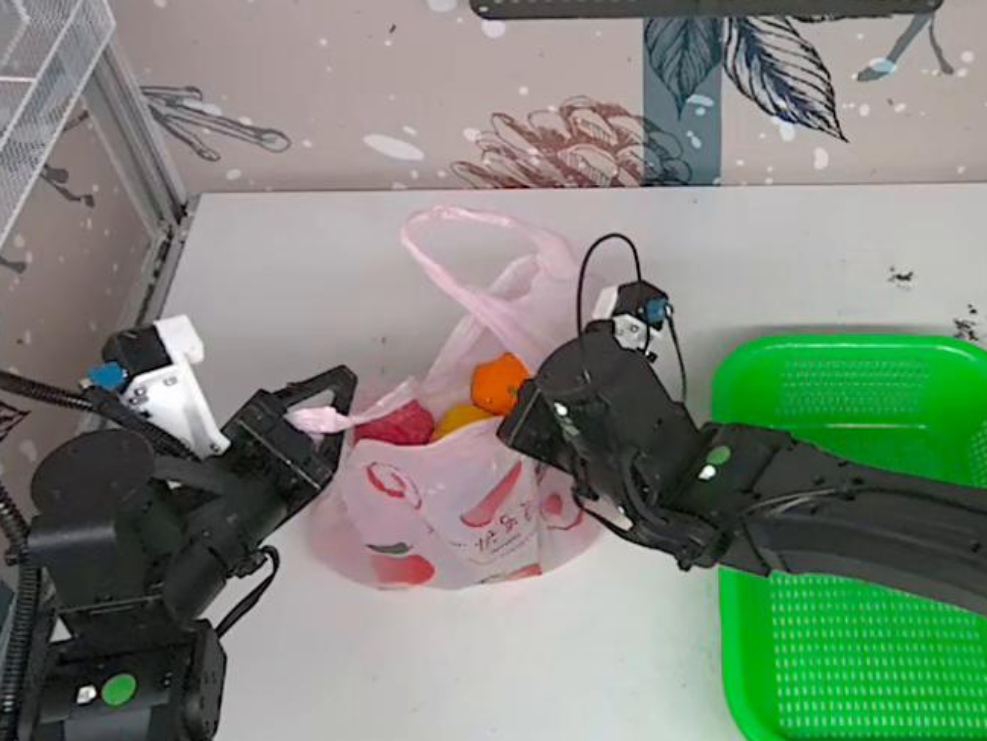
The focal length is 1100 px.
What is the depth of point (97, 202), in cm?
116.5
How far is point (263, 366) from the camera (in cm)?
110.2
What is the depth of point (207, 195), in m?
1.275
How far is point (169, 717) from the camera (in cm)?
52.0
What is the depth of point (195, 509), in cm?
60.7
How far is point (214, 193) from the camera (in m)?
1.274
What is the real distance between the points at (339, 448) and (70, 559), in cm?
19.0
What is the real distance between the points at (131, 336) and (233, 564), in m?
0.147
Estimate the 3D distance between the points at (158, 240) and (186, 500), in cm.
76.6
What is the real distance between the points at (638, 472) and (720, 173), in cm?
66.5
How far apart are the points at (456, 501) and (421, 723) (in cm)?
20.3
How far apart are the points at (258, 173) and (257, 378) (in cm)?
29.4
